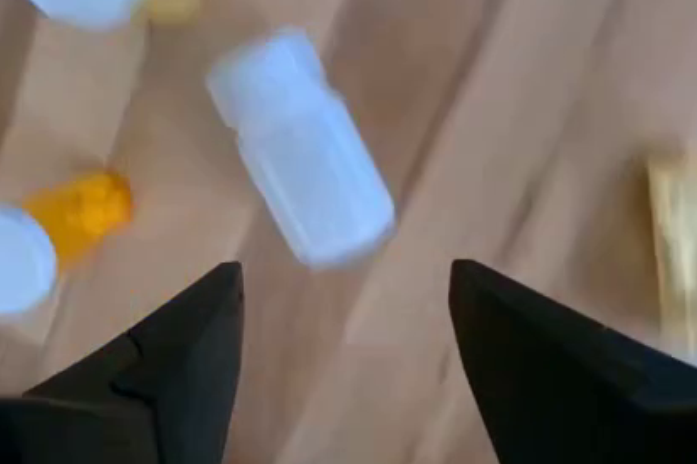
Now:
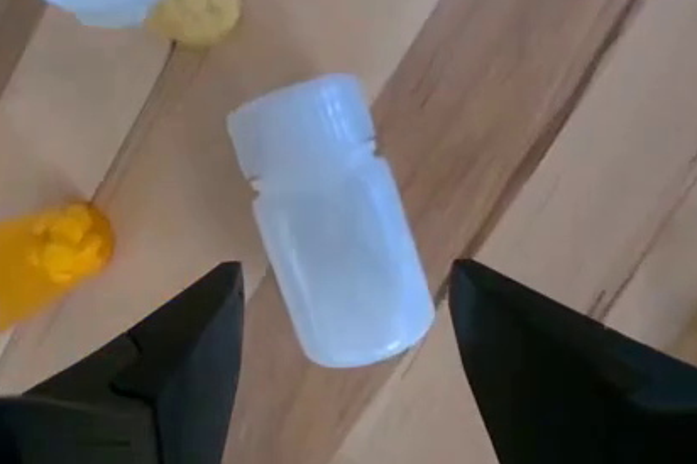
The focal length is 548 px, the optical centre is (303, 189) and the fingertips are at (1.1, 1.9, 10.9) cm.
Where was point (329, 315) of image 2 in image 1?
[313, 227]
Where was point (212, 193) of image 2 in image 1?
[203, 142]
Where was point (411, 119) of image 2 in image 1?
[354, 55]
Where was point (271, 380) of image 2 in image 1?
[276, 289]
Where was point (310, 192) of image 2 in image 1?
[281, 130]
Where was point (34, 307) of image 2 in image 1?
[80, 253]
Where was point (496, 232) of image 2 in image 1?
[439, 141]
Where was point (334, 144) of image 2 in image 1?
[294, 90]
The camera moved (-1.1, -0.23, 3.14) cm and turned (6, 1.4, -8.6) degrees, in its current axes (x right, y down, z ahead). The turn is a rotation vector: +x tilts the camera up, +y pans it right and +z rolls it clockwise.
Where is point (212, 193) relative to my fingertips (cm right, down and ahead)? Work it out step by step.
Same point in image 1: (203, 142)
Lens distortion: small
Without the rotation = (203, 142) rotated by (-6, -1.4, 8.6) degrees = (194, 184)
Shift in x = 194 - 212 = -18 px
Pixels from centre = 194 - 303 = -109 px
Depth = (focal length * move right - pixels from centre * move ahead) / shift = (548 * (-1.1) - (-109) * 3.14) / (-18) = (-602.8 - (-342.26)) / (-18) = -260.54 / (-18) = 14.5 cm
Right of the camera = (x - centre x) * depth / focal length = (212 - 303) * 14.5 / 548 = -2.4 cm
Down from the camera = (y - centre y) * depth / focal length = (193 - 189) * 14.5 / 548 = 0.1 cm
Offset = (right, down, depth) - fingertips = (-2.4, 0.1, 14.5) - (1.1, 1.9, 10.9) = (-3.5, -1.8, 3.6) cm
Between the fingers? no
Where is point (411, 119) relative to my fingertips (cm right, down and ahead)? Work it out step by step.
Same point in image 1: (354, 55)
Lens distortion: small
Without the rotation = (354, 55) rotated by (-6, -1.4, 8.6) degrees = (355, 122)
Shift in x = 355 - 411 = -56 px
Pixels from centre = 355 - 303 = 52 px
Depth = (focal length * move right - pixels from centre * move ahead) / shift = (548 * (-1.1) - 52 * 3.14) / (-56) = (-602.8 - 163.28) / (-56) = -766.08 / (-56) = 13.7 cm
Right of the camera = (x - centre x) * depth / focal length = (411 - 303) * 13.7 / 548 = 2.7 cm
Down from the camera = (y - centre y) * depth / focal length = (119 - 189) * 13.7 / 548 = -1.8 cm
Offset = (right, down, depth) - fingertips = (2.7, -1.8, 13.7) - (1.1, 1.9, 10.9) = (1.6, -3.7, 2.8) cm
Between the fingers? no
